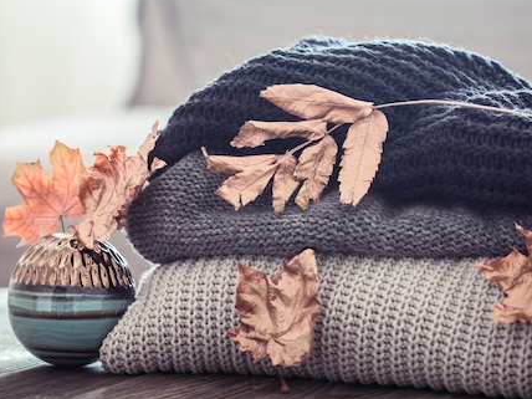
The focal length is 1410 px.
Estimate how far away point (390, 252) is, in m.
1.010
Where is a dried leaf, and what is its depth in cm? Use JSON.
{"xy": [113, 189], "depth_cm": 106.5}
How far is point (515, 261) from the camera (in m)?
0.961
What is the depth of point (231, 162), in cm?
103.7
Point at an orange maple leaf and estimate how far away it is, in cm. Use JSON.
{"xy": [279, 311], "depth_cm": 99.9}
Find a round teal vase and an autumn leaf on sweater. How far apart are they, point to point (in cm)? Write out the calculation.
Round teal vase: pixel (67, 298), depth ≈ 104.7 cm
Autumn leaf on sweater: pixel (308, 151), depth ≈ 103.2 cm
Offset across the image ≈ 20.9 cm
Depth offset = 104.7 - 103.2 = 1.5 cm
Distance = sqrt(offset across the image^2 + depth offset^2) = sqrt(20.9^2 + 1.5^2) = 21.0 cm
